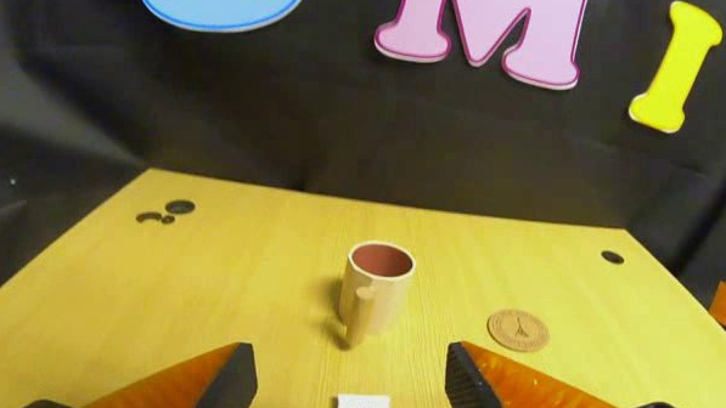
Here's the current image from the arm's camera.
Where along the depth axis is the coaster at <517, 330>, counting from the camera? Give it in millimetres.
474 millimetres
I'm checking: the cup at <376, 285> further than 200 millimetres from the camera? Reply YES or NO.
YES
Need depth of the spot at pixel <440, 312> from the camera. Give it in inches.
19.6 inches
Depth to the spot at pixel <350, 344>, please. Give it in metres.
0.415 metres
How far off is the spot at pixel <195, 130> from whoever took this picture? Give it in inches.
25.2 inches
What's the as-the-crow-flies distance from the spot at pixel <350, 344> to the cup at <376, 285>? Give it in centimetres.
8.6 centimetres
